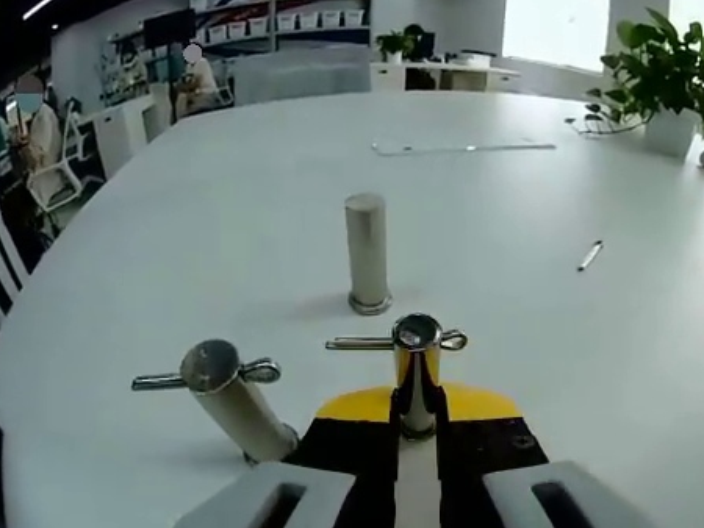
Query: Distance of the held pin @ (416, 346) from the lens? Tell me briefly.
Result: 3.5in.
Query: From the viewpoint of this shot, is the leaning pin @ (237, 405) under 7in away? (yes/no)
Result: Yes
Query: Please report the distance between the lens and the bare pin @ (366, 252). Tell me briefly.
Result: The depth is 6.5in.
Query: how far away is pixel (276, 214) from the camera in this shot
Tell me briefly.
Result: It's roughly 11.4in from the lens.
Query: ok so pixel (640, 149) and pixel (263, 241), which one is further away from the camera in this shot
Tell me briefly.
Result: Pixel (640, 149), I'd say.
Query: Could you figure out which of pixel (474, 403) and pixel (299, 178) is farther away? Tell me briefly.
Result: Pixel (299, 178) is further away.
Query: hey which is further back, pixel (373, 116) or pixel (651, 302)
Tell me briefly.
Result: That would be pixel (373, 116).
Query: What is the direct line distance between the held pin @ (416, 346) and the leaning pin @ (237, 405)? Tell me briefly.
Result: Around 2.2in, point to point.
